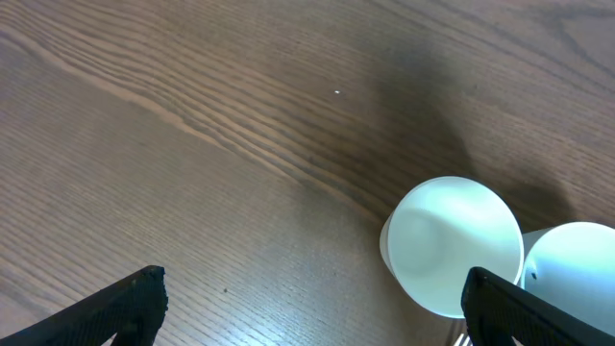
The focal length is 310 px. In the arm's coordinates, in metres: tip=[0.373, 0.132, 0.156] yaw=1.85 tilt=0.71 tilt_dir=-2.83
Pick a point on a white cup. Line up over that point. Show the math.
White cup: pixel (452, 232)
Spot straight below the gripper: (312, 264)
Offset right in the image ≈ 0.111 m
Offset up in the image ≈ 0.027 m
Image right, in the arm's axes = (cos(yaw), sin(yaw)) = (cos(1.85), sin(1.85)) = (-0.276, 0.961)
Image up, in the arm's axes = (-sin(yaw), cos(yaw)) = (-0.961, -0.276)
Move = offset right × image right + offset up × image up = 0.111 × (-0.276, 0.961) + 0.027 × (-0.961, -0.276) = (-0.057, 0.099) m
Goal = tip + move = (0.373, 0.132) + (-0.057, 0.099) = (0.316, 0.231) m
Length of the move = √((-0.057)² + 0.099²) = 0.114 m
Lined up before moving (within 0.02 m)? 0.114 ≥ 0.02, so no
